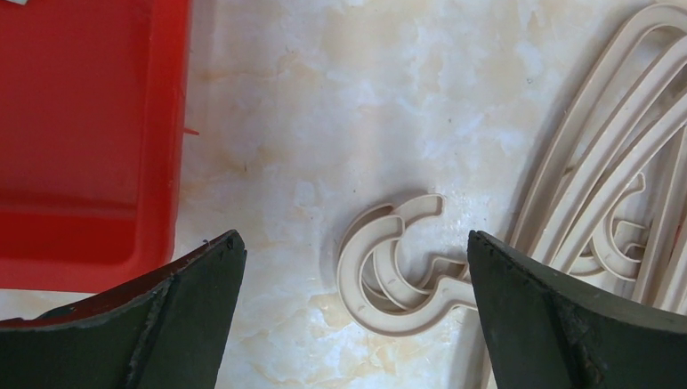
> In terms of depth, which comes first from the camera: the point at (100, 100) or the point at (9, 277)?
the point at (9, 277)
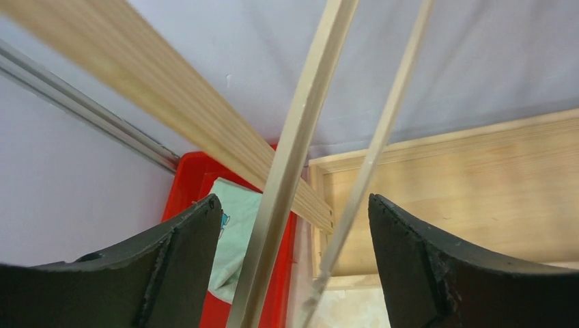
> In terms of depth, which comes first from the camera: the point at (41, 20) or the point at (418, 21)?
the point at (41, 20)
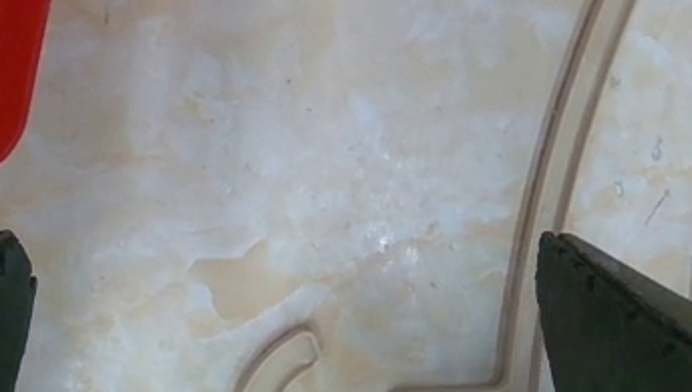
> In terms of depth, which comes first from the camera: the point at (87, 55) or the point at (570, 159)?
the point at (87, 55)
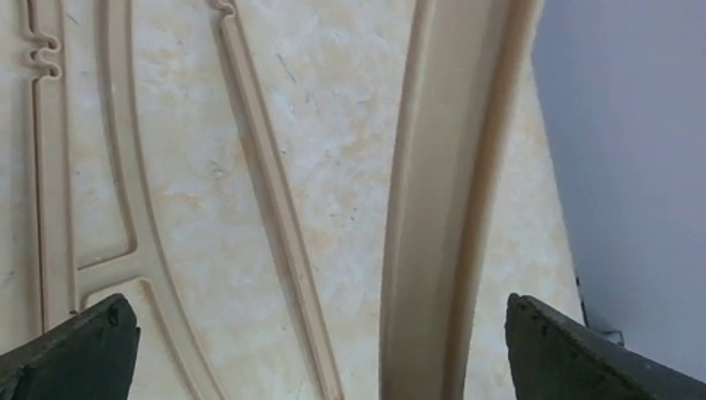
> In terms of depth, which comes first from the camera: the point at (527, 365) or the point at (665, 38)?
the point at (527, 365)
